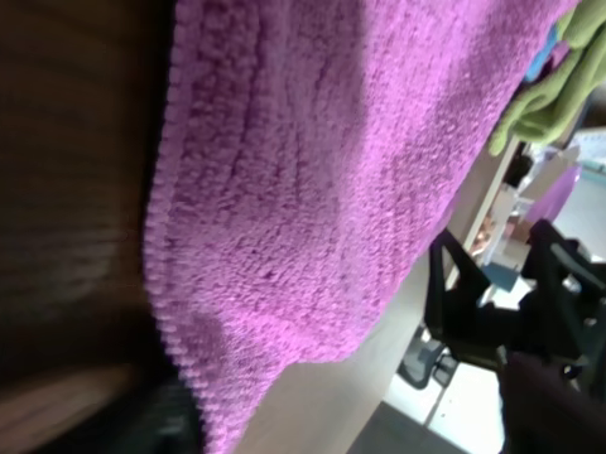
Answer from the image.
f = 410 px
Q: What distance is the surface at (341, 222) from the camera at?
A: Maybe 12.4 centimeters.
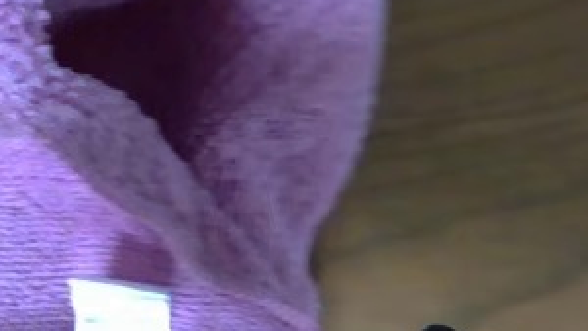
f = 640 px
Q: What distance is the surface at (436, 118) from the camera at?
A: Maybe 19.0 centimeters.
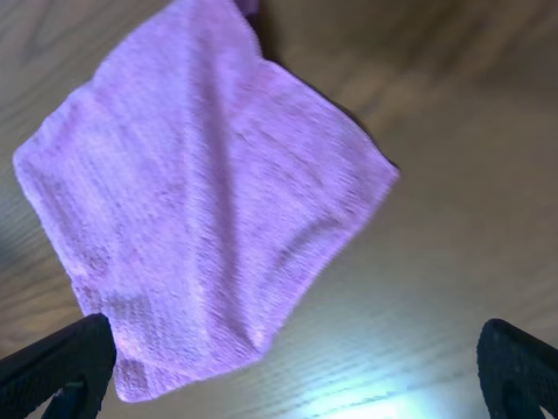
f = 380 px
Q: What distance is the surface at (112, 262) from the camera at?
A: Maybe 33.0 centimeters.
